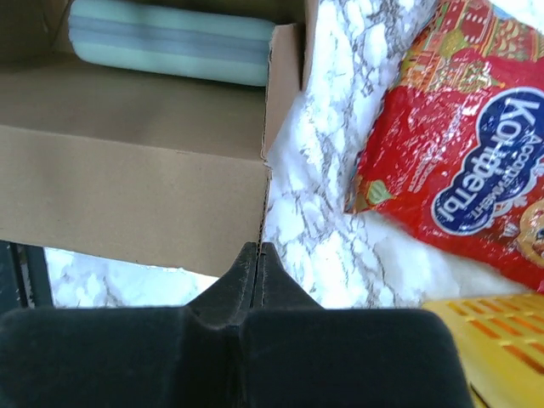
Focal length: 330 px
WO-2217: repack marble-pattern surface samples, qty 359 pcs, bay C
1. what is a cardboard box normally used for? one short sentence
It's normally used for storing or shipping things.
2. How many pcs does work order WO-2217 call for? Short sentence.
WO-2217 calls for 359 pcs.
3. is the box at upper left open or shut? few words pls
Open
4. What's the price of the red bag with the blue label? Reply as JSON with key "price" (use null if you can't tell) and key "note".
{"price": null, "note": "can't tell the price from the photo"}
5. From the camera's point of view, which is nearer: the point at (x=495, y=339) or the red printed snack bag at pixel (x=459, y=161)?
The point at (x=495, y=339)
